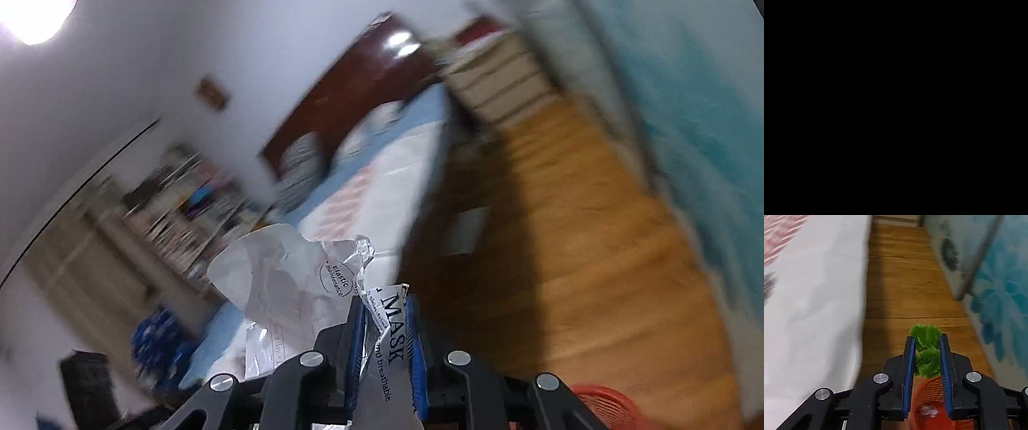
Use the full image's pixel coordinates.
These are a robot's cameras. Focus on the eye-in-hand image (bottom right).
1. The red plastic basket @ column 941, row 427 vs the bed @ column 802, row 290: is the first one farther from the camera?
Yep
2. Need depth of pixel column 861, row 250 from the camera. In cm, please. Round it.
About 53 centimetres
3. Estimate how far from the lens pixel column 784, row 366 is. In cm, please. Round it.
About 23 centimetres
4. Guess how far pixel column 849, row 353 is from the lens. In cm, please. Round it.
About 33 centimetres
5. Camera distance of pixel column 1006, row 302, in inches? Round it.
About 30 inches
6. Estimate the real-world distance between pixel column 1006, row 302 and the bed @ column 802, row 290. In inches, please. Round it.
About 31 inches
